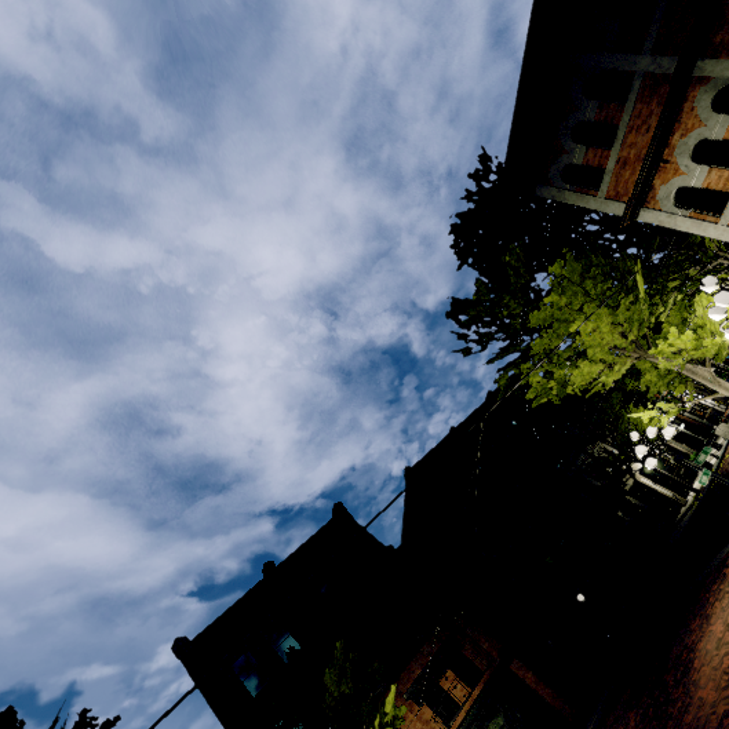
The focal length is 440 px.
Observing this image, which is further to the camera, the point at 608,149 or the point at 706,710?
the point at 608,149

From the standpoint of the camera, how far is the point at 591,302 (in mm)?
11773

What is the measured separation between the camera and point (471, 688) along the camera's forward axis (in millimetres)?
19259

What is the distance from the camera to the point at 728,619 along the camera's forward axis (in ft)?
34.2

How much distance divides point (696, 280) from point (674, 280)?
132cm

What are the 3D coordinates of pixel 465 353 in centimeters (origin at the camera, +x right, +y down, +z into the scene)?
(367, -37, 1574)

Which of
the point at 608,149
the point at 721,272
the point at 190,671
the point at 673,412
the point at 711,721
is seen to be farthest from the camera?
the point at 190,671

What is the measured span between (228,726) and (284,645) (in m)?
3.70

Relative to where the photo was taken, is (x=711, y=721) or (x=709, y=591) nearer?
(x=711, y=721)

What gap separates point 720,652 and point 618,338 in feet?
25.6

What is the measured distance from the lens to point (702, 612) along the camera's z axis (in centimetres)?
1250

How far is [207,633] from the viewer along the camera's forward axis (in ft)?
68.5

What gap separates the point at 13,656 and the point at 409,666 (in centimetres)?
9587

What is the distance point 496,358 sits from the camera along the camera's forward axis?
15472 mm

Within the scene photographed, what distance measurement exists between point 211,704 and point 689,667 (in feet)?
60.1

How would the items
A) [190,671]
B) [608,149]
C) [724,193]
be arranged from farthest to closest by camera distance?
1. [190,671]
2. [608,149]
3. [724,193]

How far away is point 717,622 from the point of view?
11.0m

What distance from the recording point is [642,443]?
11.2 metres

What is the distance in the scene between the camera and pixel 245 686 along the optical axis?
19590mm

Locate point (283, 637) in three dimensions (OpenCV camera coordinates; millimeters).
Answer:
(-3885, 13331, 21205)

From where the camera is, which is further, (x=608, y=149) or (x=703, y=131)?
(x=608, y=149)

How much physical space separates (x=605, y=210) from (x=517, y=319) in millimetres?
3607

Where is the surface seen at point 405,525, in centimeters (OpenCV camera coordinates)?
(321, 1212, 3250)
